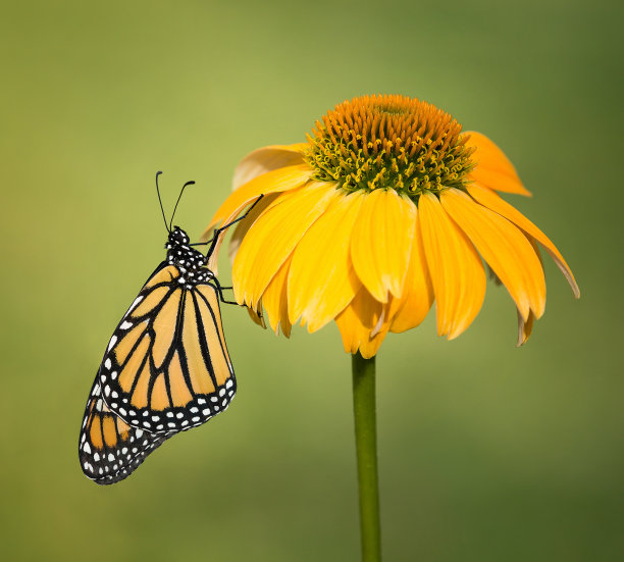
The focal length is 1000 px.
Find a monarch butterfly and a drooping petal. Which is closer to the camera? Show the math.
Monarch butterfly: at (161, 361), depth ≈ 23.4 cm
Drooping petal: at (451, 268), depth ≈ 18.5 cm
Comparison: 18.5 < 23.4
Closer: drooping petal
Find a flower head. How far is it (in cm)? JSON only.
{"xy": [383, 224], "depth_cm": 18.5}
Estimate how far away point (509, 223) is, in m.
0.20
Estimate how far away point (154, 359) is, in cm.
23.4
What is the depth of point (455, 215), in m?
0.19
